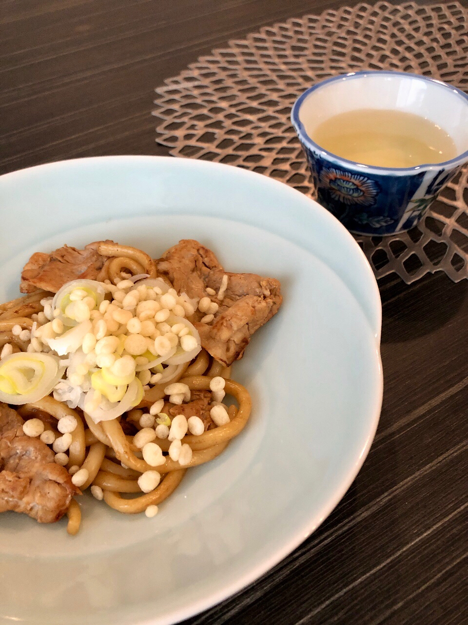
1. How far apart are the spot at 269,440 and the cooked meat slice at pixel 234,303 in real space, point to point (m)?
0.075 meters
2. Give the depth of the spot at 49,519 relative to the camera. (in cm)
26.9 centimeters
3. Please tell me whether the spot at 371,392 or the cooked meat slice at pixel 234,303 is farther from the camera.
the cooked meat slice at pixel 234,303
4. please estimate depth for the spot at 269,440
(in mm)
289 millimeters
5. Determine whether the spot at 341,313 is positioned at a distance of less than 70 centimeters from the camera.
yes
